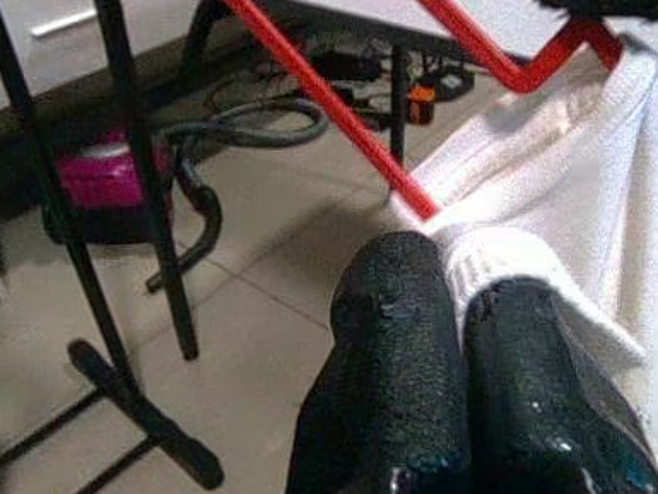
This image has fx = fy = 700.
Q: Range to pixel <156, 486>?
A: 99.2 cm
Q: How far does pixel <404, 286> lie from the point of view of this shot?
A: 7.5 cm
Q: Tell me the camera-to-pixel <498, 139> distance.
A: 16.4 cm
